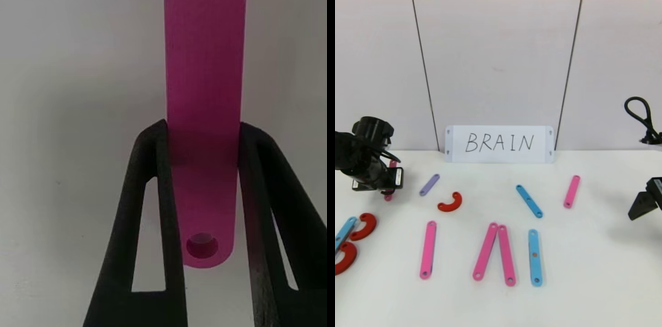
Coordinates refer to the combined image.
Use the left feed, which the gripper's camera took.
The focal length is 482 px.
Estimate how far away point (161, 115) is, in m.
0.144
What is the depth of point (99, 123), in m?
0.146
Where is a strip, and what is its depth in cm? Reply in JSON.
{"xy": [204, 6], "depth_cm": 10.3}
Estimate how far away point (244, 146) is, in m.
0.116
